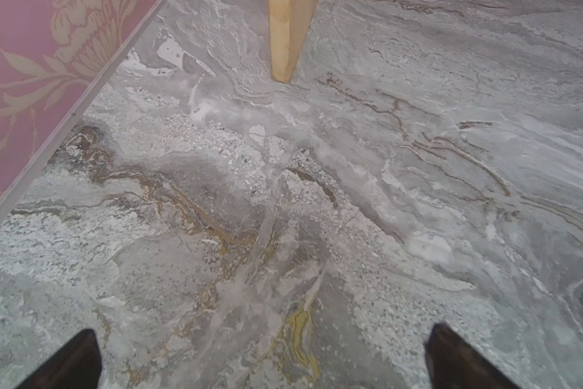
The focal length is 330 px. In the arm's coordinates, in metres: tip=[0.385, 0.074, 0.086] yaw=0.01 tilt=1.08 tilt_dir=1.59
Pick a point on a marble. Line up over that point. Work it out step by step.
Marble: at (488, 171)
Going straight down, the gripper lands at: (270, 366)
Gap right in the image ~ 0.137 m
Gap up in the image ~ 0.097 m
Image right, in the arm's axes = (cos(yaw), sin(yaw)) = (cos(0.01), sin(0.01)) = (1.000, 0.010)
Image up, in the arm's axes = (-sin(yaw), cos(yaw)) = (-0.010, 1.000)
Move = gap right * image right + gap up * image up = 0.137 * (1.000, 0.010) + 0.097 * (-0.010, 1.000) = (0.136, 0.098) m
Goal = tip + move = (0.385, 0.074) + (0.136, 0.098) = (0.521, 0.172) m
Length of the move = sqrt(0.136**2 + 0.098**2) = 0.168 m
Already lined up (within 0.02 m)? 0.168 >= 0.02, so no
